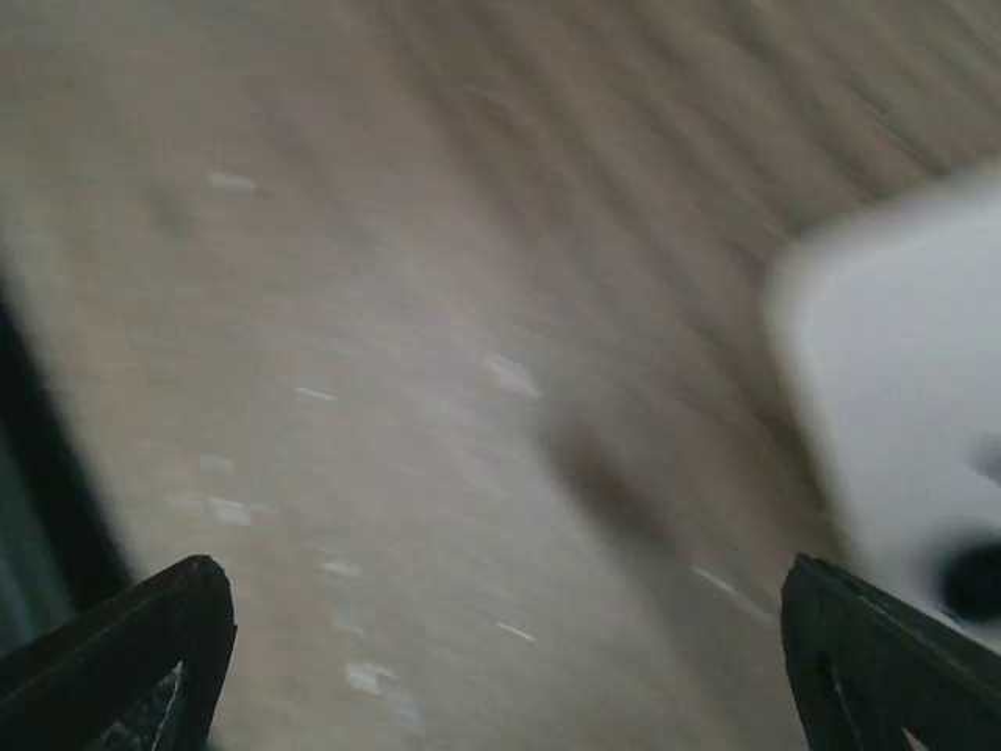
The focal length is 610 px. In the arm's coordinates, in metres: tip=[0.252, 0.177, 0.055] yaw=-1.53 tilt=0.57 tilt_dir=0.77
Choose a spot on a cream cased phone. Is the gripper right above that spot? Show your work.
Cream cased phone: pixel (884, 304)
Spot straight below the gripper: (586, 524)
Offset right in the picture ≈ 0.057 m
Offset up in the picture ≈ 0.047 m
Picture right, in the arm's axes = (cos(yaw), sin(yaw)) = (cos(-1.53), sin(-1.53)) = (0.041, -0.999)
Picture up, in the arm's axes = (-sin(yaw), cos(yaw)) = (0.999, 0.041)
Move = offset right × picture right + offset up × picture up = 0.057 × (0.041, -0.999) + 0.047 × (0.999, 0.041) = (0.049, -0.055) m
Goal = tip + move = (0.252, 0.177) + (0.049, -0.055) = (0.301, 0.122) m
Length of the move = √(0.049² + (-0.055)²) = 0.074 m
Lined up (within 0.02 m)? 0.074 ≥ 0.02, so no
